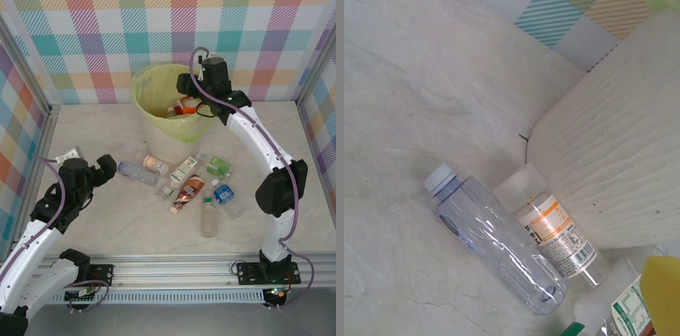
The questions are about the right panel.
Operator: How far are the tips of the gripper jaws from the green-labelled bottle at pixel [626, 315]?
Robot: 293 millimetres
